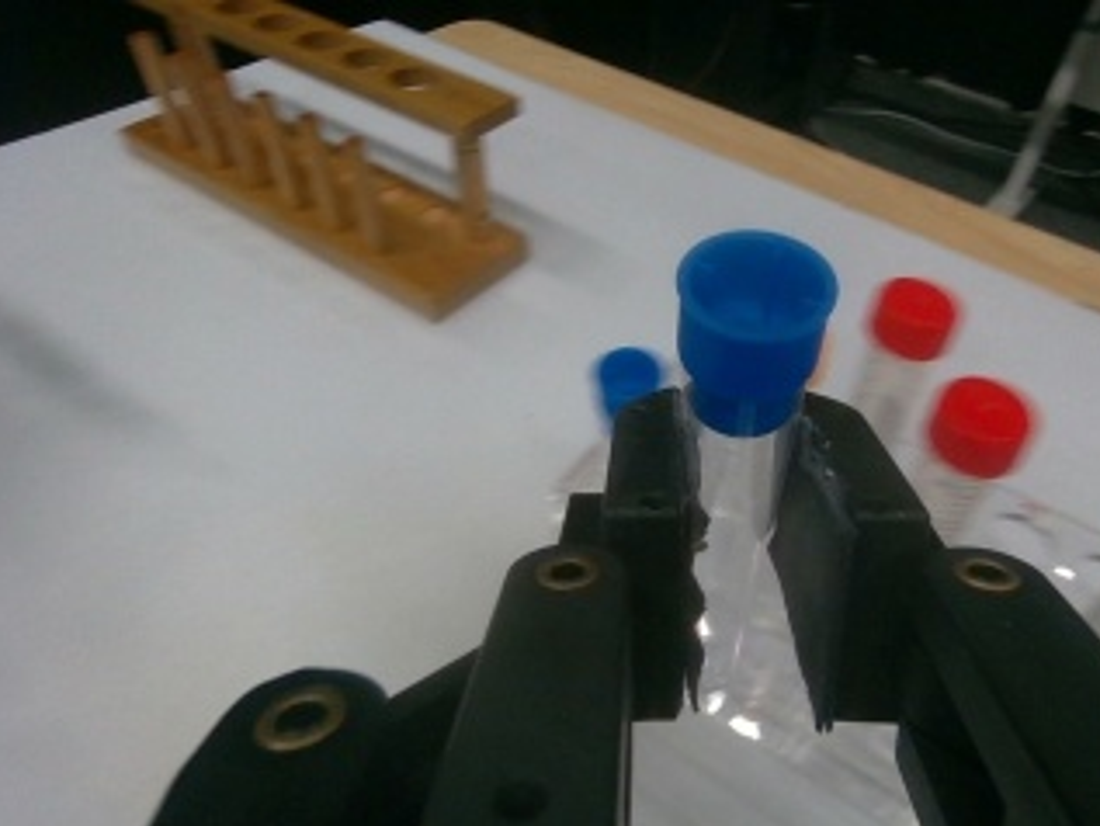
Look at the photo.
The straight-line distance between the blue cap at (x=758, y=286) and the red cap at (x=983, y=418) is 10.5 cm.
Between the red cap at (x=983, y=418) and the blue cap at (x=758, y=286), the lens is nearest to the blue cap.
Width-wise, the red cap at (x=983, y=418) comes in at 1.8 cm.
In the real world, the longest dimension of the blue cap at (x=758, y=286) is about 1.9 cm.
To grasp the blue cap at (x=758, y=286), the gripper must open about 1.2 cm.
